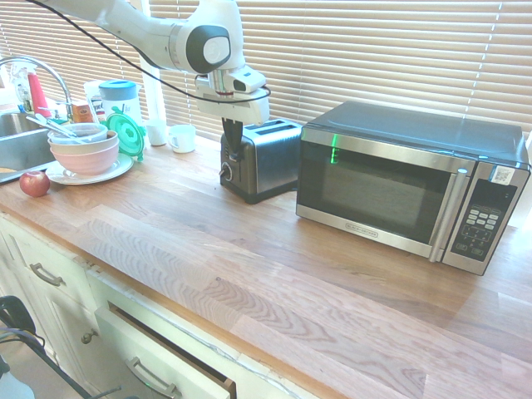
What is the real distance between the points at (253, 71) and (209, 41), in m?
0.145
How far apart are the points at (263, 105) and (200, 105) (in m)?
0.188
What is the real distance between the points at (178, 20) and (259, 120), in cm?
25.0
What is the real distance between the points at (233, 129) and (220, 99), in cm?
7.7
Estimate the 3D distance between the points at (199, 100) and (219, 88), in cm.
11.1
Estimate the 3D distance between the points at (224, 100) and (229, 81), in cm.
7.4
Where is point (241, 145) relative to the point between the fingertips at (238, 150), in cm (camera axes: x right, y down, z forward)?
0.9, -0.9, -1.1
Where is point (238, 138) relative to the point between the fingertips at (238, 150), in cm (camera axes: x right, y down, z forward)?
0.3, -2.3, -3.9
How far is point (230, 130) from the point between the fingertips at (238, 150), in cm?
6.1
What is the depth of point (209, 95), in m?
0.786
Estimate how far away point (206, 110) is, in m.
0.815
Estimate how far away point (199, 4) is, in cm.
62.1
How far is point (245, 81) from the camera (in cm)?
68.8
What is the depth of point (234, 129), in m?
0.806
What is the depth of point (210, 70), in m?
0.635
